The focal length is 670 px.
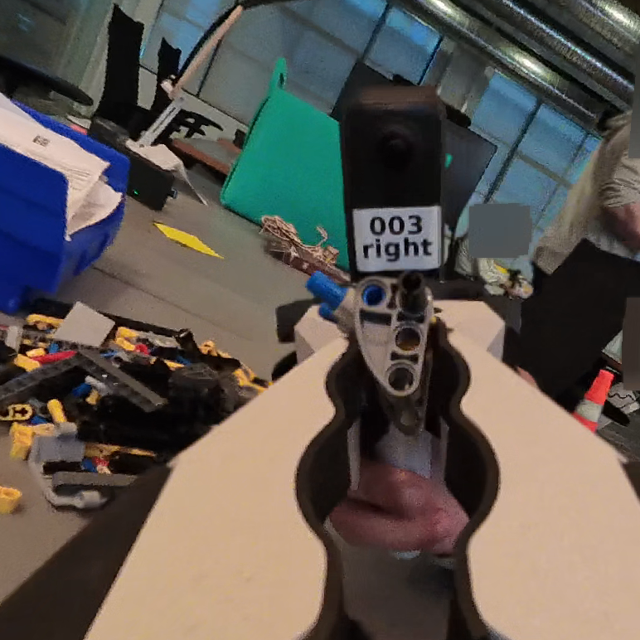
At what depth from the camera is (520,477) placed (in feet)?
0.287

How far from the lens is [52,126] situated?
0.627 meters

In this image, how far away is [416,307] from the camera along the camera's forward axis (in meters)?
0.126

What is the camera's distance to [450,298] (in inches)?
10.55
